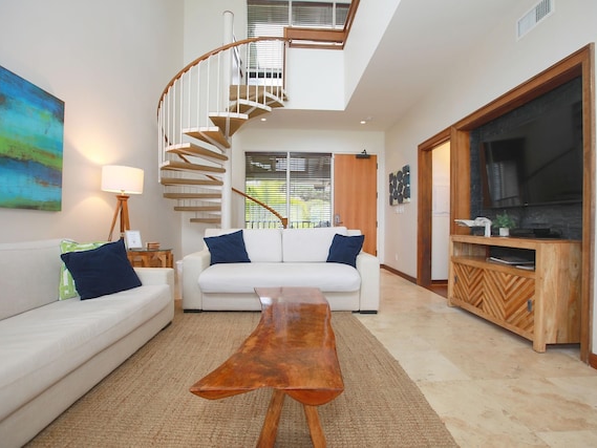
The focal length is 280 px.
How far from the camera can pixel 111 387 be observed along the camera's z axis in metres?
1.50

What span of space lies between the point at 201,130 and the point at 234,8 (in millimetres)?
3422

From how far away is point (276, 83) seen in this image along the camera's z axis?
14.5 ft

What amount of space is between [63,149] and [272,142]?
3.67m

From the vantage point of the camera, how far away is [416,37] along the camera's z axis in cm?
275

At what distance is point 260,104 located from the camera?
4053mm

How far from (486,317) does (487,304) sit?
0.11 metres

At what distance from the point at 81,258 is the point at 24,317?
0.44m

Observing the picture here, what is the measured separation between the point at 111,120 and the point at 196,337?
2538 mm

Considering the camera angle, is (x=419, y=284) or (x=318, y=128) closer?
(x=419, y=284)

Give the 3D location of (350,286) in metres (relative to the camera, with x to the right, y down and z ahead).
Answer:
(0.50, 0.60, 2.69)

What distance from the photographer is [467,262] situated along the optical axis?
276cm

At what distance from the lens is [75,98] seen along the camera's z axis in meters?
2.58

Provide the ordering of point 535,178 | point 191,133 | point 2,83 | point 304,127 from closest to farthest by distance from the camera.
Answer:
point 2,83
point 535,178
point 191,133
point 304,127

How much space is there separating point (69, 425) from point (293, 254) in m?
2.33

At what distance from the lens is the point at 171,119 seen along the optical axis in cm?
437

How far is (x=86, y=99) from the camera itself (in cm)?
273

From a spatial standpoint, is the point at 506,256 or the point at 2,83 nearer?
the point at 2,83

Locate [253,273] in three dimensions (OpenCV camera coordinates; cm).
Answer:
(-42, 47, 270)

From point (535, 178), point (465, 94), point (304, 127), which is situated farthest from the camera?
point (304, 127)

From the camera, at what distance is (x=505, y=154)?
8.79ft

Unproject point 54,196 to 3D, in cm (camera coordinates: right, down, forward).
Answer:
(-197, -22, 232)

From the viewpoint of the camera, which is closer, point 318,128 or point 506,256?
point 506,256
